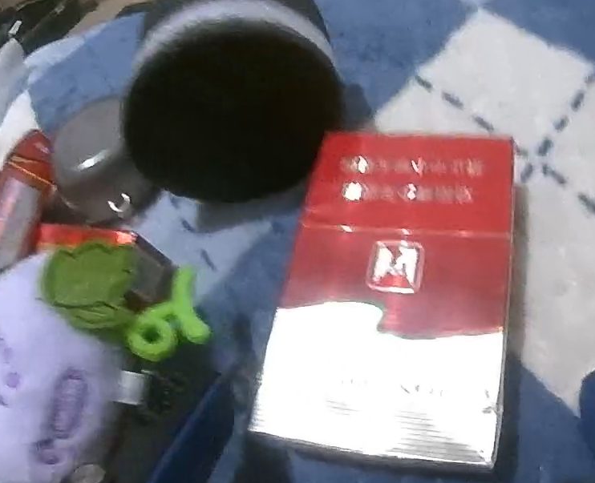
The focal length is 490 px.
**Which lies at the greater depth: the grey metal cup near x=93, y=165 or the purple plush toy near x=33, y=389?**
grey metal cup

**Distance of the spot at pixel x=491, y=88 from the lens? Measure in centimeters.**
18.3

**Looking at this photo, is the spot at pixel x=560, y=32 farther from the camera than the spot at pixel x=356, y=0?**
No

